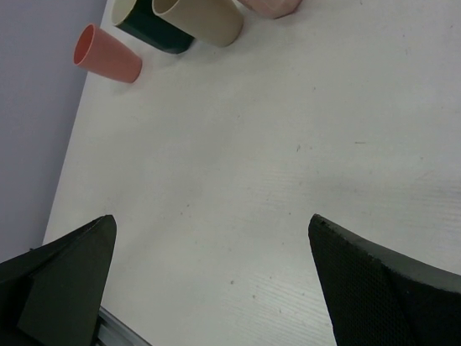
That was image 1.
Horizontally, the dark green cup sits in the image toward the left.
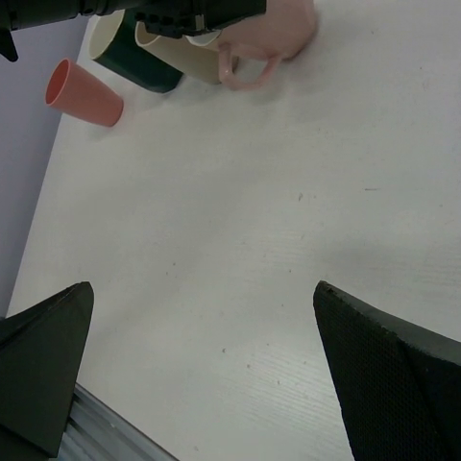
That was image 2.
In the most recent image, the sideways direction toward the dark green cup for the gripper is left.
